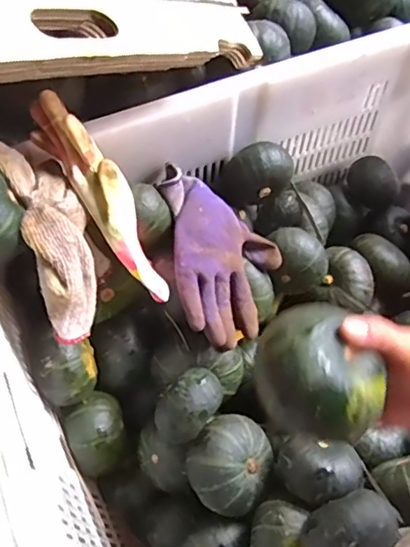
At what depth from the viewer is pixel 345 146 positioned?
0.740m

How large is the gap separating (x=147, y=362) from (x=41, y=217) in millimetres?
217

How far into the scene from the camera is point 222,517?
1.761 feet

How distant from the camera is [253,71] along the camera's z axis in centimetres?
57.0

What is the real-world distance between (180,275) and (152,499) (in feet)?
0.777

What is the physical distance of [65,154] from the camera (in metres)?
0.491

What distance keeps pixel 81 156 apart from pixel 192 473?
1.019 feet

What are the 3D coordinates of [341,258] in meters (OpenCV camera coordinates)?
(0.166, -0.018, 0.668)

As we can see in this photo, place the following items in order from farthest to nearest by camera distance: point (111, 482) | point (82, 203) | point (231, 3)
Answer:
point (111, 482)
point (231, 3)
point (82, 203)

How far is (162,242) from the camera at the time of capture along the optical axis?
600 millimetres

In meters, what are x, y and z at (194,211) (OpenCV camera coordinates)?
(-0.011, -0.065, 0.581)

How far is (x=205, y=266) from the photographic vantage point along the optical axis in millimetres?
560

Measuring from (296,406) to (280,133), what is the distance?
398 millimetres

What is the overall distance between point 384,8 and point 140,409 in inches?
25.50

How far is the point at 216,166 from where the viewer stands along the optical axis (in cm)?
66.1

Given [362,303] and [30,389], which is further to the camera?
[362,303]

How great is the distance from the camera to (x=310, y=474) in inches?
19.70

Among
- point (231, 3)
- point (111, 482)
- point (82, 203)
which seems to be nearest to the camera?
point (82, 203)

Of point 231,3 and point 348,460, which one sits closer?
point 348,460

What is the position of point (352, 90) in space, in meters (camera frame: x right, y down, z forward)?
(0.174, -0.216, 0.645)

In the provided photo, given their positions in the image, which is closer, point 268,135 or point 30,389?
point 30,389

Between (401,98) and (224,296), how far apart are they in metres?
0.360

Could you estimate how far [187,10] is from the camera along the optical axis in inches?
20.39
